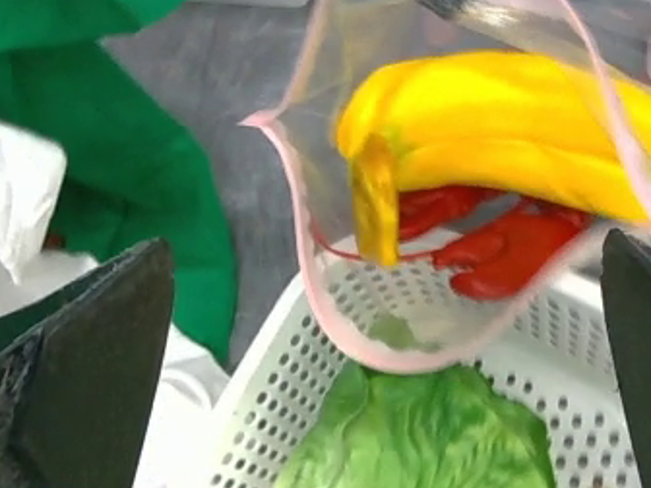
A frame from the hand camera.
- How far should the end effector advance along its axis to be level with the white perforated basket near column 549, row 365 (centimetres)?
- 10.6 cm in the pointing direction.
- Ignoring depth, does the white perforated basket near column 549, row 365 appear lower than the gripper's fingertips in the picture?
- Yes.
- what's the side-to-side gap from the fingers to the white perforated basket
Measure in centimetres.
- 9.0 cm to the right, approximately.
